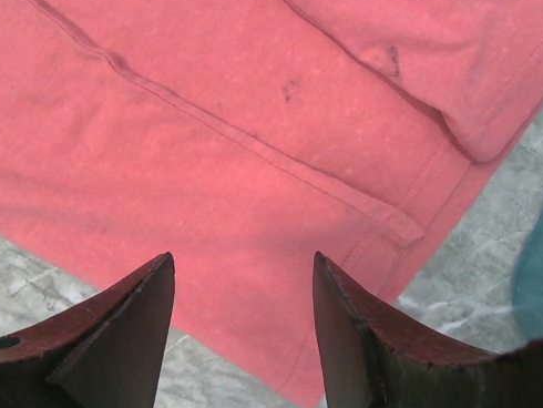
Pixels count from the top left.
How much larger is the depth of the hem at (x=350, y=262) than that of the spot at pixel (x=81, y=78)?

0.032 metres

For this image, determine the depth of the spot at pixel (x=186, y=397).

0.247 metres

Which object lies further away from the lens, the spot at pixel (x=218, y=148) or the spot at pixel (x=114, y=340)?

the spot at pixel (x=218, y=148)

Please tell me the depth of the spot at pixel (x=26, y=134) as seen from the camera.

0.212 metres

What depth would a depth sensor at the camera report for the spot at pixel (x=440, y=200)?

0.241 metres

